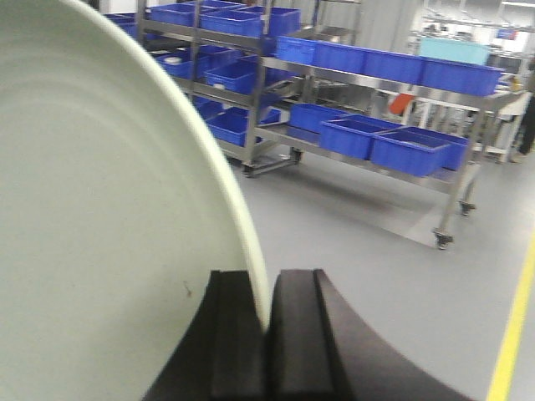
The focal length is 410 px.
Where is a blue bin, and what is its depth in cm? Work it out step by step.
Location: (413, 154)
Endpoints: (373, 143), (443, 161)
Size in the image = √((443 - 373)² + (161 - 143)²) = 72 px
Physical size ≈ 42.8 cm
Distance from the camera = focal length · physical size / size in the image = 410 · 42.8 / 72 = 243.7 cm
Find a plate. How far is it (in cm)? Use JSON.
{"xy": [123, 208], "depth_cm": 14.1}
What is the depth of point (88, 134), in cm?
14.4
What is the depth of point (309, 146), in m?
2.721
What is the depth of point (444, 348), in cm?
158.1
